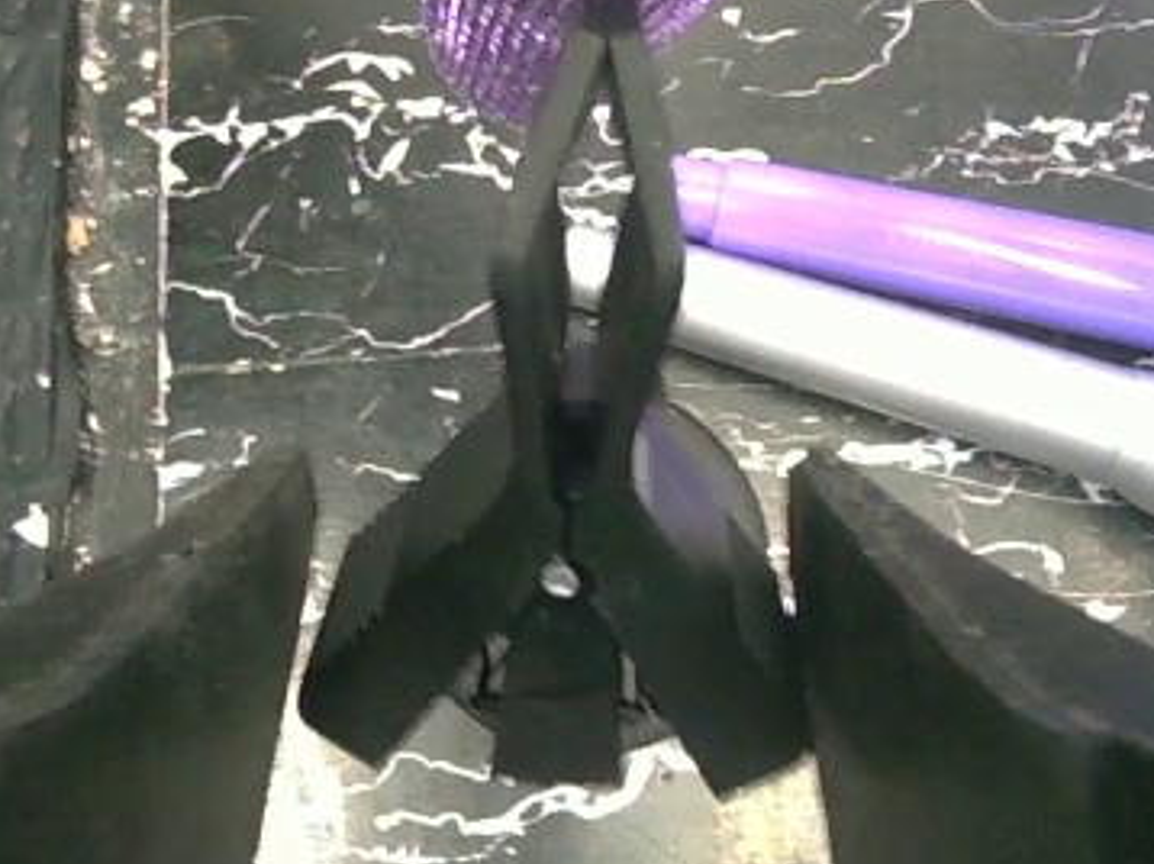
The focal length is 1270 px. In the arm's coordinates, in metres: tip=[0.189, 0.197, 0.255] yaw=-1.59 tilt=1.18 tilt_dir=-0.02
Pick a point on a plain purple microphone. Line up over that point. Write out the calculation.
Plain purple microphone: pixel (1010, 259)
Where the gripper would land: (546, 477)
Error right in the picture ~ 0.135 m
Error up in the picture ~ 0.106 m
Picture right, in the arm's axes = (cos(yaw), sin(yaw)) = (cos(-1.59), sin(-1.59)) = (-0.019, -1.000)
Picture up, in the arm's axes = (-sin(yaw), cos(yaw)) = (1.000, -0.019)
Move = error right * picture right + error up * picture up = 0.135 * (-0.019, -1.000) + 0.106 * (1.000, -0.019) = (0.103, -0.137) m
Goal = tip + move = (0.189, 0.197) + (0.103, -0.137) = (0.292, 0.060) m
Length of the move = sqrt(0.103**2 + (-0.137)**2) = 0.171 m
Lined up already (within 0.02 m)? 0.171 >= 0.02, so no
